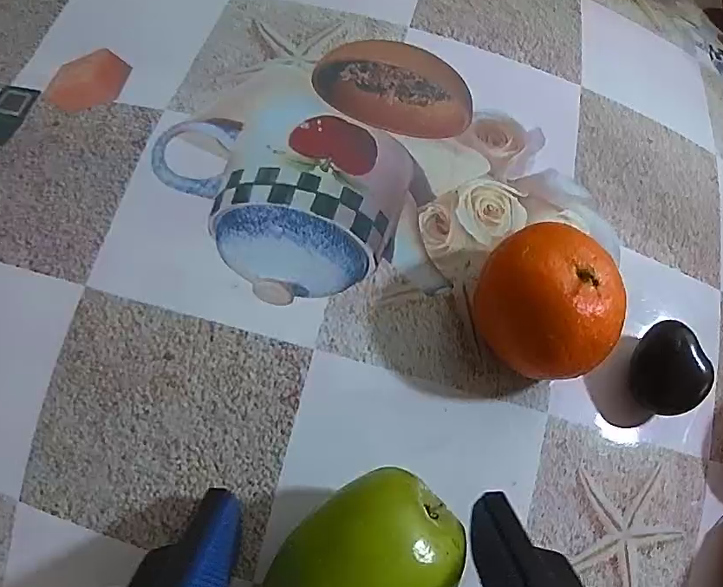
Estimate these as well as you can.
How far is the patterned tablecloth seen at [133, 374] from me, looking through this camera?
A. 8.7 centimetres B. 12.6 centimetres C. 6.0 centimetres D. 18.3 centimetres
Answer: B.
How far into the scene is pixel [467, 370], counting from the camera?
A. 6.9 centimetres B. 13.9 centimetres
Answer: B.
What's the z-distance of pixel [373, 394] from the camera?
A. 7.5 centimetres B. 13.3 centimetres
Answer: B.
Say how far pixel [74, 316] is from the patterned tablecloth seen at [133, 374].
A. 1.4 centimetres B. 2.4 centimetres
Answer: B.
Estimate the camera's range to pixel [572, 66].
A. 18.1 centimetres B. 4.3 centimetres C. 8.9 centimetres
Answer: A.
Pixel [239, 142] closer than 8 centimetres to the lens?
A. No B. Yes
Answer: A.
